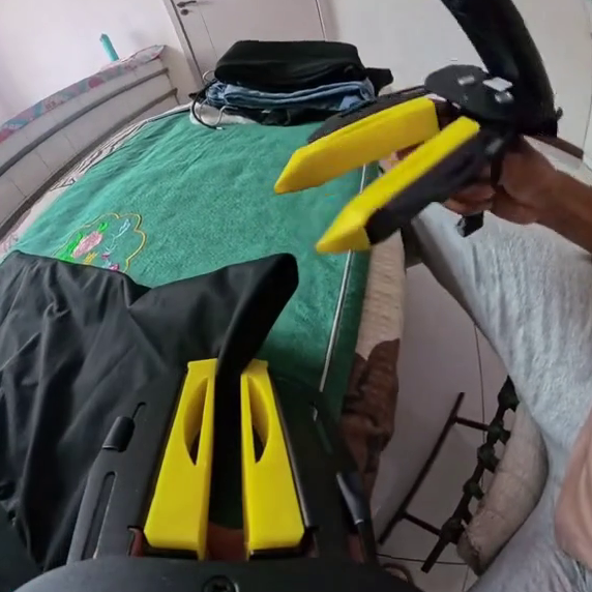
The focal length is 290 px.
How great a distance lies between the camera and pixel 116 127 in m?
1.761

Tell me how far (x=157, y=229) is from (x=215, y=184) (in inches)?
5.71

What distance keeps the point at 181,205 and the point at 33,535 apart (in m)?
0.541

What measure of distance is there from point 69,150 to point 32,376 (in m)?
1.863

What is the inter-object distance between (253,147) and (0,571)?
0.842 metres

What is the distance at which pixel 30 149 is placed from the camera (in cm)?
110.4

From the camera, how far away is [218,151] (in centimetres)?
65.1

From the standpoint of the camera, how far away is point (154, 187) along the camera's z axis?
1.877 feet

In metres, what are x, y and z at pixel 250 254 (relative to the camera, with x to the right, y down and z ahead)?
(-0.057, -0.056, 0.386)

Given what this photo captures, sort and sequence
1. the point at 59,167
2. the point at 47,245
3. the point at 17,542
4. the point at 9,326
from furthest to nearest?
the point at 59,167, the point at 47,245, the point at 9,326, the point at 17,542

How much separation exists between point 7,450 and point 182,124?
1.032m

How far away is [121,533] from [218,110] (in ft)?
3.225

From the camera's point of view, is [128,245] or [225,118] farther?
[225,118]

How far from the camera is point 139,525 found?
0.046 metres

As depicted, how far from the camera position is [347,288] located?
33.4 cm

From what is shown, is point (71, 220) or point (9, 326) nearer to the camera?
point (9, 326)

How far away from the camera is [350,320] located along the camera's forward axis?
0.311 m

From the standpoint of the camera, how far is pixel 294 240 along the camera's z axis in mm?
393

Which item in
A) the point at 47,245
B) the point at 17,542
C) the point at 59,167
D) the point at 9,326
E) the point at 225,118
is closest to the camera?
the point at 17,542

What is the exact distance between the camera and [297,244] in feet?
1.267

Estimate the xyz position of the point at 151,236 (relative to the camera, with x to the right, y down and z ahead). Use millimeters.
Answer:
(-234, -110, 452)

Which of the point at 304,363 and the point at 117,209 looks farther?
the point at 117,209

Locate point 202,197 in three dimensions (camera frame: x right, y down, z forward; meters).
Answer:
(-0.160, -0.186, 0.509)
